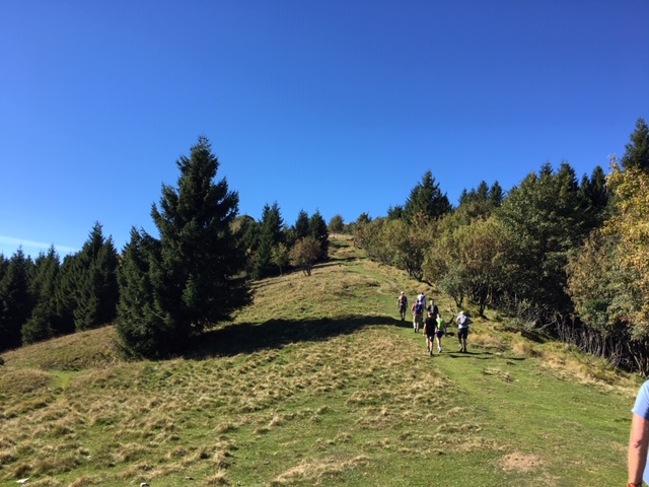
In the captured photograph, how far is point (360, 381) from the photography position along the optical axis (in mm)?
16531

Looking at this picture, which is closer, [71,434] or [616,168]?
[71,434]

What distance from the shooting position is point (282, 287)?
49812 millimetres

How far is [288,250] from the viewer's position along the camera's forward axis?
78.2m

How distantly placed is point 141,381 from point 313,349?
954 cm

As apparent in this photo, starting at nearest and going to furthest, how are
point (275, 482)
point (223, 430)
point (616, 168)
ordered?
point (275, 482)
point (223, 430)
point (616, 168)

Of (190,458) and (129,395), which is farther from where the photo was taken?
(129,395)

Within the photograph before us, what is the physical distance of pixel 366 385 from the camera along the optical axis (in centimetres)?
1600

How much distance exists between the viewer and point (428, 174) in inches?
3029

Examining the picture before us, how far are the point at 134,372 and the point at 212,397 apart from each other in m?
8.58

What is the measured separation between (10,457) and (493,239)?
3121cm

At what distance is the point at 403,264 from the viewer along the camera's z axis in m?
50.9

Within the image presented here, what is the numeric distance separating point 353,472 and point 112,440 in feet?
27.9

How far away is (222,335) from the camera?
1188 inches

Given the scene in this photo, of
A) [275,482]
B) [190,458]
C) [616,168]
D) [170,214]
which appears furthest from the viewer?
[170,214]

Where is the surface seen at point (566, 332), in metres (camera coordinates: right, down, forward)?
(18.64, 6.84, 29.67)

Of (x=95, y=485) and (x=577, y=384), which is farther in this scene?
(x=577, y=384)

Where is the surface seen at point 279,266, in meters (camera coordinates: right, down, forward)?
(-8.79, 4.44, 75.00)

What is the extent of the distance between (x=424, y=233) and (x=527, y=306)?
15.9 m

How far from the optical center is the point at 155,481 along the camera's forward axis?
902cm

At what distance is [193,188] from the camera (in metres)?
30.3

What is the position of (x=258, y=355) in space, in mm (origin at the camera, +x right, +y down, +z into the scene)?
(-3976, 6708, 23047)

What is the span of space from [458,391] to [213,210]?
23.4 metres
